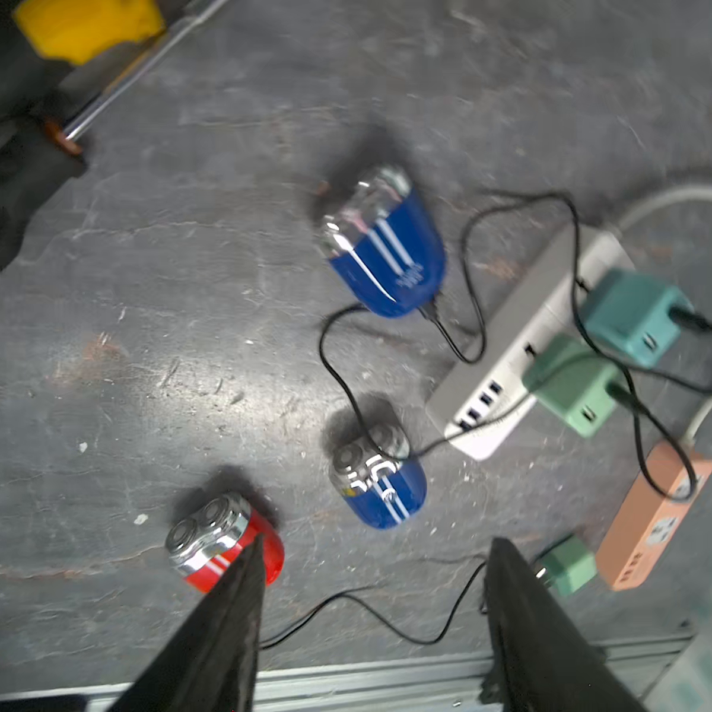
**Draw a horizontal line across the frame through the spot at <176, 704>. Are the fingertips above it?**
yes

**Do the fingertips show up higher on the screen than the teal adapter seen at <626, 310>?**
no

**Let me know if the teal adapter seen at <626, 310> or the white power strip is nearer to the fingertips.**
white power strip

